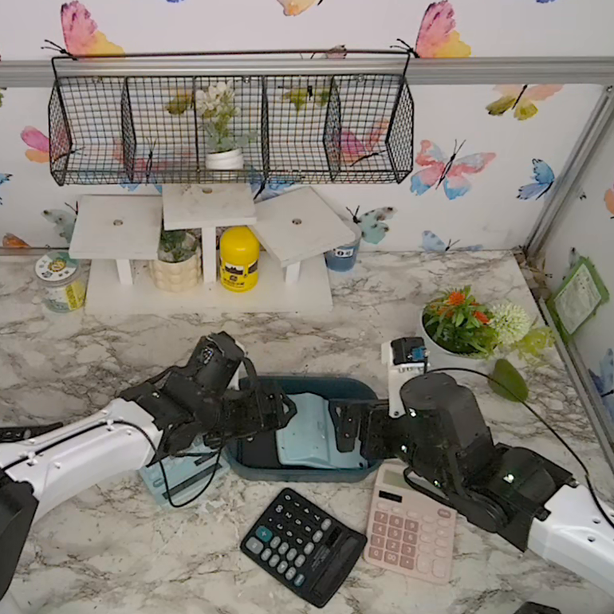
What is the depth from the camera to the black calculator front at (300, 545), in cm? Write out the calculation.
Physical span ≈ 14.2 cm
Edge pixels: (256, 517), (345, 573)
Apparent span = √((345 − 256)² + (573 − 517)²) = 105 px
Focal length ≈ 600 px
Distance = focal length × physical span / apparent span = 600 × 14.2 / 105 = 81.1 cm
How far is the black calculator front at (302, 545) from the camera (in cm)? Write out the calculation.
Physical span ≈ 11.6 cm
Edge pixels: (279, 581), (324, 509)
Apparent span = √((324 − 279)² + (581 − 509)²) = 85 px
Distance = focal length × physical span / apparent span = 600 × 11.6 / 85 = 81.9 cm
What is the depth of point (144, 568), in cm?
84.3
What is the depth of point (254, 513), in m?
0.89
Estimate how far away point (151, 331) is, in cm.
110.8
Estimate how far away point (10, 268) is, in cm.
121.0
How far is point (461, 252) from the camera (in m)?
1.24
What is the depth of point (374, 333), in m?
1.11
